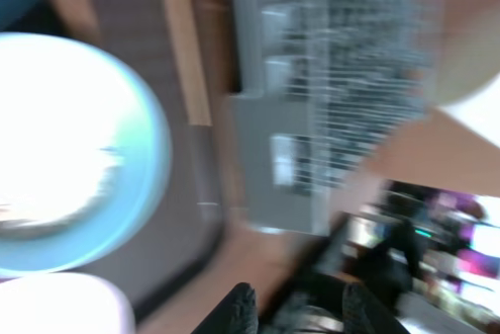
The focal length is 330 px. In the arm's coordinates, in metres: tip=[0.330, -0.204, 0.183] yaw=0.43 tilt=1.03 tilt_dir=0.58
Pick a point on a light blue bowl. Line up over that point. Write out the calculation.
Light blue bowl: pixel (3, 257)
Where the gripper would land: (26, 189)
Error right in the picture ≈ -0.022 m
Error up in the picture ≈ -0.025 m
Picture right, in the arm's axes = (cos(yaw), sin(yaw)) = (cos(0.43), sin(0.43)) = (0.909, 0.417)
Picture up, in the arm's axes = (-sin(yaw), cos(yaw)) = (-0.417, 0.909)
Move = error right · picture right + error up · picture up = -0.022 · (0.909, 0.417) + (-0.025) · (-0.417, 0.909) = (-0.010, -0.032) m
Goal = tip + move = (0.330, -0.204) + (-0.010, -0.032) = (0.320, -0.236) m
Length of the move = √((-0.010)² + (-0.032)²) = 0.034 m
Lined up before moving (within 0.02 m)? 0.034 ≥ 0.02, so no
